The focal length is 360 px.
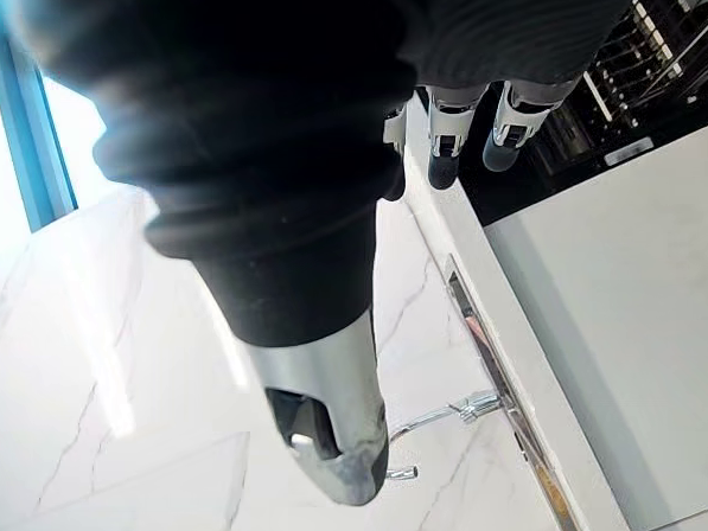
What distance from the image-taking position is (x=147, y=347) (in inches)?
31.71

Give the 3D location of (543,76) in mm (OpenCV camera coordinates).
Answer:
(53, -52, 101)

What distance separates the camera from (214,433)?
2.371 ft

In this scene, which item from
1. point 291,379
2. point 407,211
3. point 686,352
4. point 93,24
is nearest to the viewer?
point 93,24

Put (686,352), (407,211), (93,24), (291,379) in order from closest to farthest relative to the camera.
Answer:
1. (93,24)
2. (291,379)
3. (686,352)
4. (407,211)

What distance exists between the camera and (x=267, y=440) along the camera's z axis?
0.693 m

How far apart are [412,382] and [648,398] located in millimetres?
355

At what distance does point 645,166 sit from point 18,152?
155.5 cm

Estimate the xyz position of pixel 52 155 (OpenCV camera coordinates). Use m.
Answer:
(-0.943, -0.344, 1.131)

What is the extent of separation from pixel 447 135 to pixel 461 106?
25 millimetres

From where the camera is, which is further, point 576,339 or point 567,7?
point 576,339

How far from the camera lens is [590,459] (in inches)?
15.84

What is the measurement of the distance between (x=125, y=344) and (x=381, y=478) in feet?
3.020

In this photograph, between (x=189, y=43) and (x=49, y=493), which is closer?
(x=189, y=43)

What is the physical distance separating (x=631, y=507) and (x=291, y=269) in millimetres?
556

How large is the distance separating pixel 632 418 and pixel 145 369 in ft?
2.885

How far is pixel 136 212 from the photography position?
901 millimetres

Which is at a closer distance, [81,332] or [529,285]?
[529,285]

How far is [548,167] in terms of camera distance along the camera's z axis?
0.489 meters

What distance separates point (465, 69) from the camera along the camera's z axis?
8.9cm

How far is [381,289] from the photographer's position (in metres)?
0.718

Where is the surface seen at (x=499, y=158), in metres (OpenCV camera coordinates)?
(0.074, -0.054, 0.183)

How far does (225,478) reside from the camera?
0.697 m
